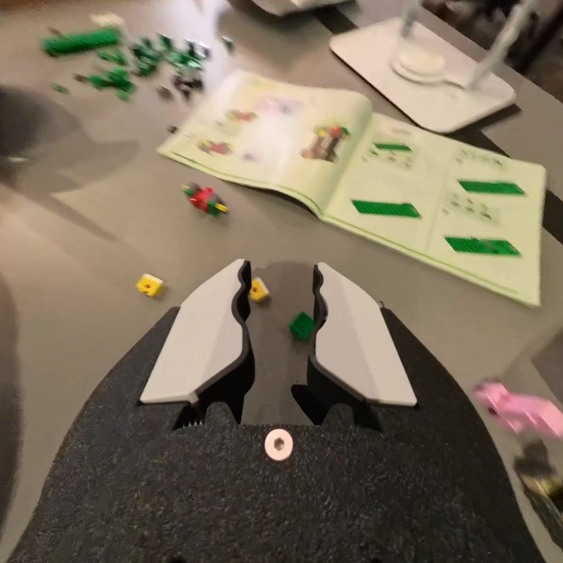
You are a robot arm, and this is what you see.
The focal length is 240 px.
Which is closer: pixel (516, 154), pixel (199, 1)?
pixel (516, 154)
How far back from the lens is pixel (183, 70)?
30.1 cm
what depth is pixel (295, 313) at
19.7 cm
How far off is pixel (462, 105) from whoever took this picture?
30.2 cm
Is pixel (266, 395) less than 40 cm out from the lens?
yes
